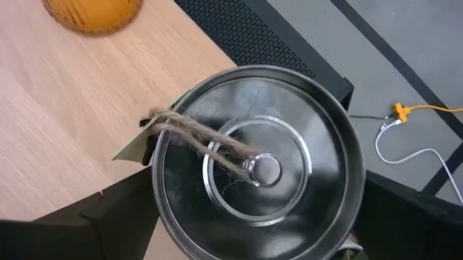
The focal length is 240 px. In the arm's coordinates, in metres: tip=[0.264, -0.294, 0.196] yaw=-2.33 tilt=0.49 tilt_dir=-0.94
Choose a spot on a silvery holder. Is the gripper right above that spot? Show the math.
Silvery holder: pixel (257, 162)
Spot straight below the gripper: (252, 171)
Error right in the picture ≈ -0.004 m
Error up in the picture ≈ 0.004 m
Picture right, in the arm's axes = (cos(yaw), sin(yaw)) = (cos(-2.33), sin(-2.33)) = (-0.688, -0.725)
Picture up, in the arm's axes = (-sin(yaw), cos(yaw)) = (0.725, -0.688)
Move = error right × picture right + error up × picture up = -0.004 × (-0.688, -0.725) + 0.004 × (0.725, -0.688) = (0.006, 0.000) m
Target = tip + move = (0.264, -0.294) + (0.006, 0.000) = (0.270, -0.294) m
Length of the move = √(0.006² + 0.000²) = 0.006 m
Lined up (within 0.02 m)? 0.006 < 0.02, so yes
